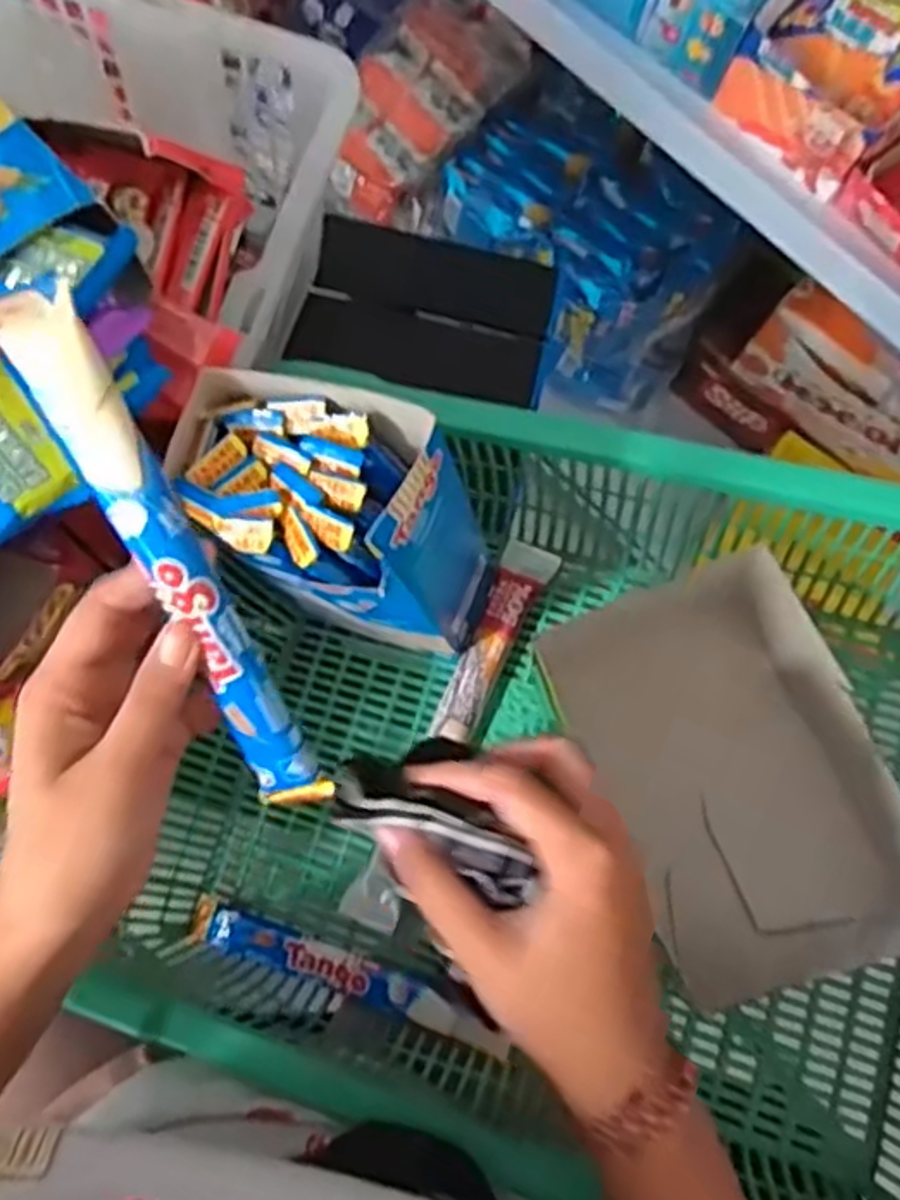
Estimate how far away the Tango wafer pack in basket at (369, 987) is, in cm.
52.0
